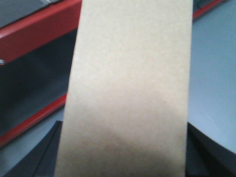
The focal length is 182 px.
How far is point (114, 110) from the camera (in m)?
0.08
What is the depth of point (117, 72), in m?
0.09
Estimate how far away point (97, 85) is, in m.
0.09
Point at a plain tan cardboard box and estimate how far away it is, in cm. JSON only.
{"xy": [129, 85], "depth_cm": 8.5}
